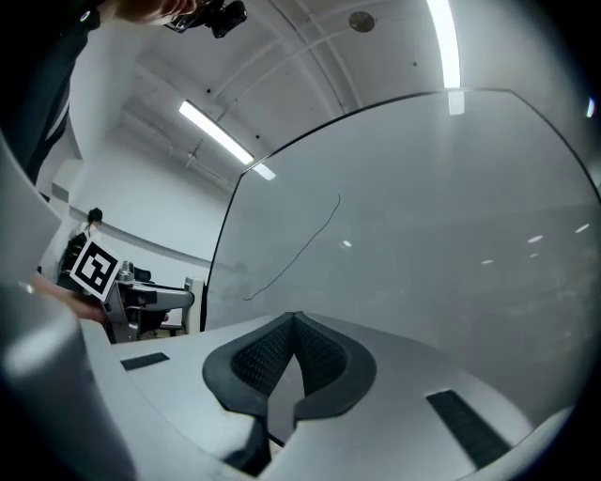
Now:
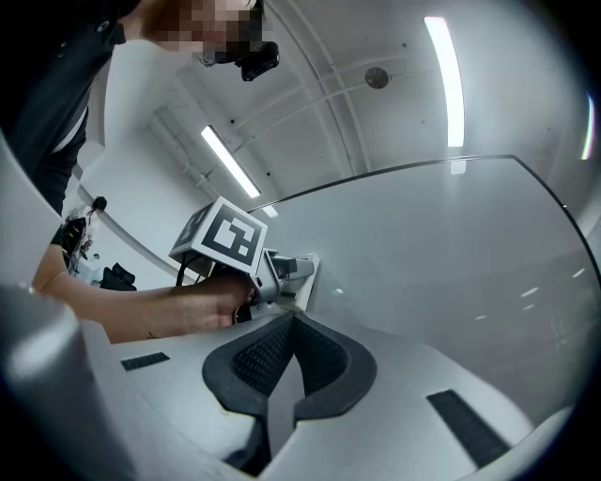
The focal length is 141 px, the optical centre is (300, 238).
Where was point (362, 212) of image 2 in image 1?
[374, 139]
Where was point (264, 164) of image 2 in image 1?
[251, 128]
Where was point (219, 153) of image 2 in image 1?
[202, 126]
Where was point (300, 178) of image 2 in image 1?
[292, 135]
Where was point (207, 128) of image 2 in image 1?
[184, 103]
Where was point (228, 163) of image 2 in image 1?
[214, 134]
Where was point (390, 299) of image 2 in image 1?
[417, 200]
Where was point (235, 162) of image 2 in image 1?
[221, 130]
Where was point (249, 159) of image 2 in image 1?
[234, 125]
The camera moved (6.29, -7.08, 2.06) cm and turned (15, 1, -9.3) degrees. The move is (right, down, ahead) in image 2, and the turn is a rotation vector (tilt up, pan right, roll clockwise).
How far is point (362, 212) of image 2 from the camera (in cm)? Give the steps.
In image 1: (374, 139)
Lens distortion: too large to triangulate
Depth ~ 32.4 cm
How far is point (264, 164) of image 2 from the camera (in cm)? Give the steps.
In image 1: (251, 128)
Lens distortion: too large to triangulate
Depth ~ 234.3 cm
